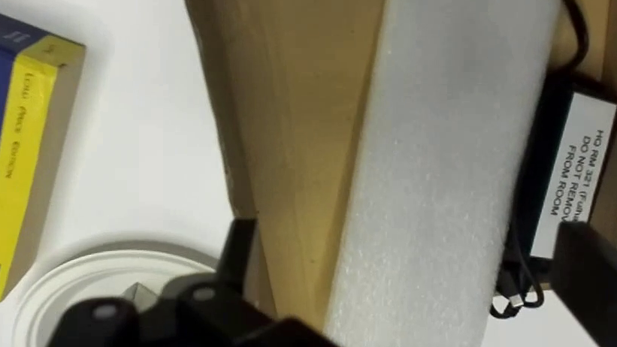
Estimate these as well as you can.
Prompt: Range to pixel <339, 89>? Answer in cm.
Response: About 31 centimetres.

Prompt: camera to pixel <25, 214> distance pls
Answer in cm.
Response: Looks like 36 centimetres.

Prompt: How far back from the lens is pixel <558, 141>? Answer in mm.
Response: It's 339 millimetres away.

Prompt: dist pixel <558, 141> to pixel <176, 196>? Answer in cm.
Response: About 26 centimetres apart.

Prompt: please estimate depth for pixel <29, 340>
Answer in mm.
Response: The depth is 441 millimetres.

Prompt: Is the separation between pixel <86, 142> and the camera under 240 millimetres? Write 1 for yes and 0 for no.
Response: 0

